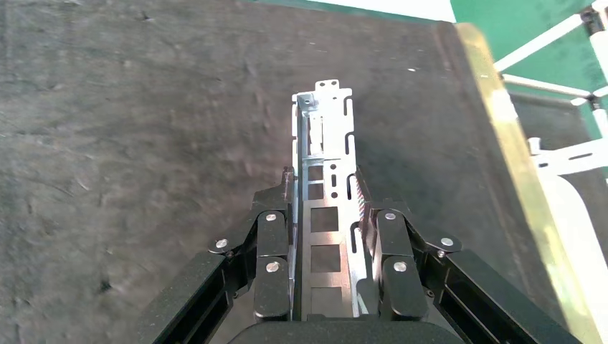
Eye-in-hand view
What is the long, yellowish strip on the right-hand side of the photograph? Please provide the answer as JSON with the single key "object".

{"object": "edge of the work surface"}

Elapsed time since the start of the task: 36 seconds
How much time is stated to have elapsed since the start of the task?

36 seconds

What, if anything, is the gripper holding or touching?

A silver metal bracket with cut-outs

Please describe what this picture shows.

A black two-fingered gripper is positioned around a long, silver metal part with rectangular cut-outs, above a dark, worn work surface with a green floor visible beyond its edge.

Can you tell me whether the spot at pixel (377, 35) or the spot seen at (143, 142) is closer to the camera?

Looks like the spot seen at (143, 142).

